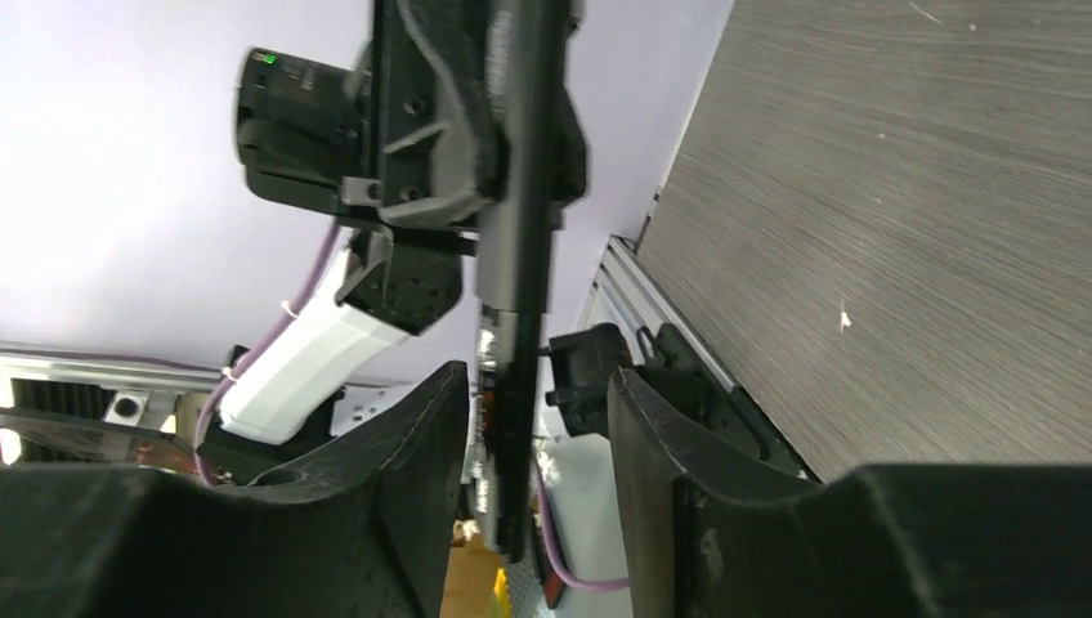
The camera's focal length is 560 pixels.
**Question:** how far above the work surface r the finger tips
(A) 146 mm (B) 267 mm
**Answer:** B

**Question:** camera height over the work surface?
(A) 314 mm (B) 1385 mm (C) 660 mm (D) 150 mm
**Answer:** A

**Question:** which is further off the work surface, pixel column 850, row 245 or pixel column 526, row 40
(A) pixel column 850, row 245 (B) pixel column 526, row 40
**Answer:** B

